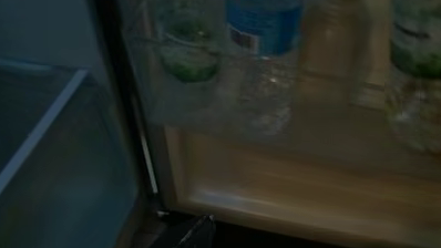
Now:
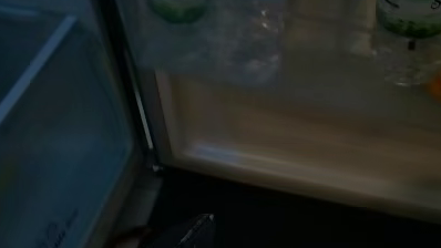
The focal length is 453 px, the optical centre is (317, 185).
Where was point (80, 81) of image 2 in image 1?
[89, 132]
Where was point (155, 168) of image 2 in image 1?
[160, 214]
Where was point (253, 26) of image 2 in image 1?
[264, 83]
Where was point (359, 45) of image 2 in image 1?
[365, 99]
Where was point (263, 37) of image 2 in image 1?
[273, 93]
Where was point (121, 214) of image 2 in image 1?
out of view
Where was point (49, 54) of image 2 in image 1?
[60, 109]
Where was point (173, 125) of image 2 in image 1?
[179, 172]
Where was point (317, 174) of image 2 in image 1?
[322, 218]
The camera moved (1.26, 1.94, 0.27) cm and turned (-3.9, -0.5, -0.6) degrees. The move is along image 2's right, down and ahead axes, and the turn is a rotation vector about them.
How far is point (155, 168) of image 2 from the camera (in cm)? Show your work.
In image 1: (160, 214)
Lens distortion: small
Without the rotation = (160, 214) rotated by (3.9, 0.5, 0.6) degrees = (165, 181)
Disparity in y = 181 - 168 = 13 px
Pixels from centre = 181 - 185 = -4 px
Depth = (focal length * move down - pixels from centre * move ahead) / disparity = (453 * 1.94 - (-4) * 0.27) / 13 = (878.82 - (-1.08)) / 13 = 879.9 / 13 = 67.7 cm
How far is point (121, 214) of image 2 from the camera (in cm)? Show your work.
In image 1: out of view, so can't triangulate
Estimated depth ~ 64.5 cm
